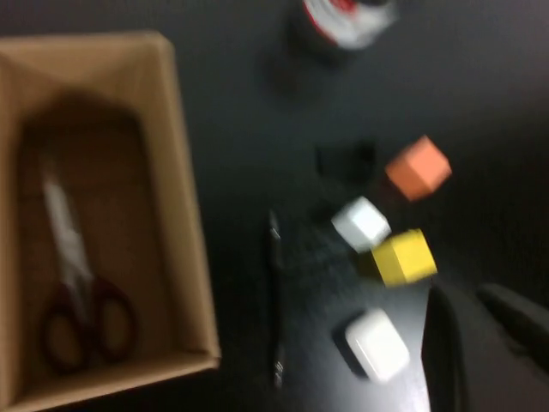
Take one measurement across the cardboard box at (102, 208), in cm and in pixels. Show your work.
Physical span ≈ 20.8 cm
Endpoints: (95, 35), (110, 392)
Span in the image = √((110 − 95)² + (392 − 35)²) = 357 px
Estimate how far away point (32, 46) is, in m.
0.309
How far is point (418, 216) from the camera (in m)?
0.512
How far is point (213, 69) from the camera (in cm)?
48.7
